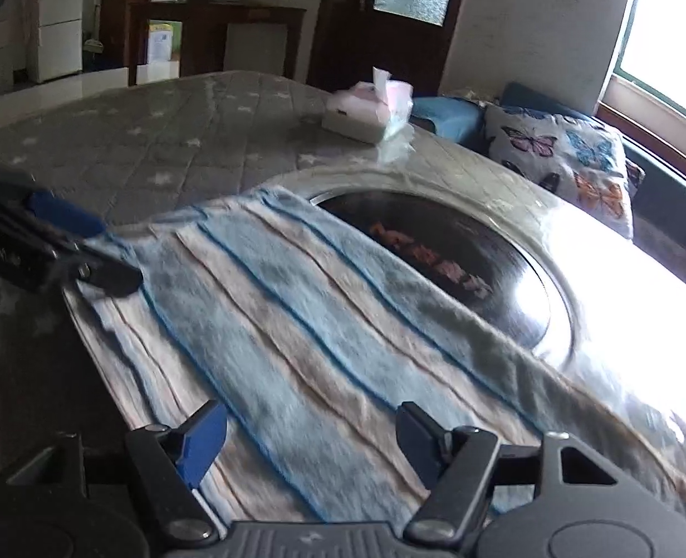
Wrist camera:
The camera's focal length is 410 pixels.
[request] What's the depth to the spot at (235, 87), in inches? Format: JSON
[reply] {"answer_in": 25.7}
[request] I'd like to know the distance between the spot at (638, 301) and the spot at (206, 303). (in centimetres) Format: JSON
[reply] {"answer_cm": 44.2}
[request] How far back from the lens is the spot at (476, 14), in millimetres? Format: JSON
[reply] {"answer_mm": 1662}
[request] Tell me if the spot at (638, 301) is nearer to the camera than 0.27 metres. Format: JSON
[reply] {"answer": false}
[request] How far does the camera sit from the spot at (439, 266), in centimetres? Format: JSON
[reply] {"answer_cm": 33.6}
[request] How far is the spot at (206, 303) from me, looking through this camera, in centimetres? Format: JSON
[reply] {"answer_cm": 22.0}
